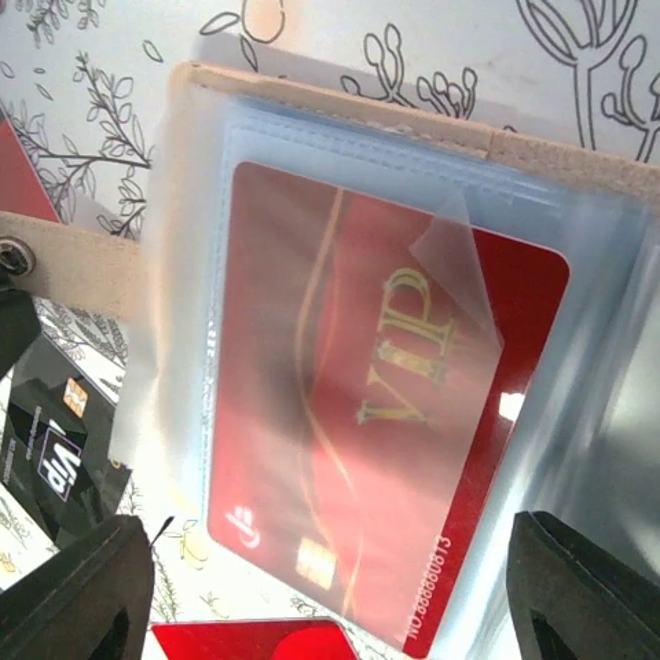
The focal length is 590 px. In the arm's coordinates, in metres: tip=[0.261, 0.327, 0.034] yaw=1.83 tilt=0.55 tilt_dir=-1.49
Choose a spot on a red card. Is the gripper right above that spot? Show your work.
Red card: pixel (371, 385)
Where the gripper would land: (376, 501)
Offset right in the image ≈ -0.001 m
Offset up in the image ≈ 0.023 m
Image right, in the arm's axes = (cos(yaw), sin(yaw)) = (cos(1.83), sin(1.83)) = (-0.256, 0.967)
Image up, in the arm's axes = (-sin(yaw), cos(yaw)) = (-0.967, -0.256)
Move = offset right × image right + offset up × image up = -0.001 × (-0.256, 0.967) + 0.023 × (-0.967, -0.256) = (-0.022, -0.007) m
Goal = tip + move = (0.261, 0.327) + (-0.022, -0.007) = (0.239, 0.320) m
Distance to move = √((-0.022)² + (-0.007)²) = 0.023 m
Lined up (within 0.02 m)? 0.023 ≥ 0.02, so no
